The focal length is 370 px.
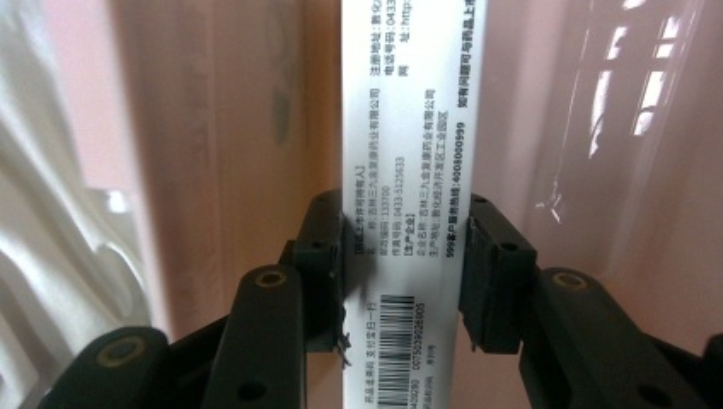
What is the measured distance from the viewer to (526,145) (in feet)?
0.56

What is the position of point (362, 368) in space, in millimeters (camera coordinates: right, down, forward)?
(0, 43, 97)

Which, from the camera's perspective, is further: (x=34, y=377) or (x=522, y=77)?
(x=34, y=377)

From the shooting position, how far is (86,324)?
21.5 cm

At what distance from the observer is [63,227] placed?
0.631ft

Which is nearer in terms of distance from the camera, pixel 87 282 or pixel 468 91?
pixel 468 91

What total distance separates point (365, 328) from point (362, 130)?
49 millimetres

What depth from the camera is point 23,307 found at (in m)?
0.19

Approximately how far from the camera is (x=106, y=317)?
0.23 m

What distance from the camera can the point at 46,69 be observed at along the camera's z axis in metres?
0.18

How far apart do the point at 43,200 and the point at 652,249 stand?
29.9 cm

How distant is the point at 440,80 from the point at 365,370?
7.4 cm

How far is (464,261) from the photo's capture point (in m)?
0.09

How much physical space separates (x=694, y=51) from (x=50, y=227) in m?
0.30

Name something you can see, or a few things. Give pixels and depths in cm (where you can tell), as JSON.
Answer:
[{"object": "narrow white medicine carton", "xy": [410, 128], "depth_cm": 8.0}, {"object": "pink inner wall", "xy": [237, 128]}]

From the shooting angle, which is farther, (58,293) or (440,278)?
(58,293)

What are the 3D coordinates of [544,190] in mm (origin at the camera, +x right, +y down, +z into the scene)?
(87, -7, 175)

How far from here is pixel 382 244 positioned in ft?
0.29
